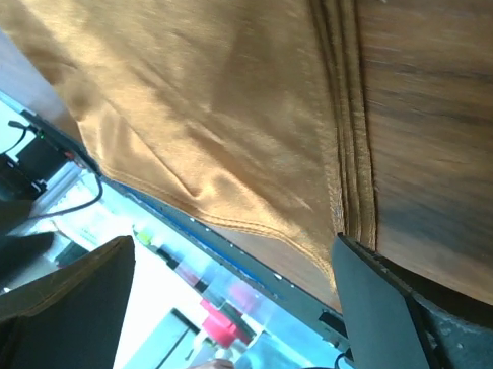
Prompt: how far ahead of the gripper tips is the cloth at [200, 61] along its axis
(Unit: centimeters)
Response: 3.9

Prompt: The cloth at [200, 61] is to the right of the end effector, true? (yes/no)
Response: no

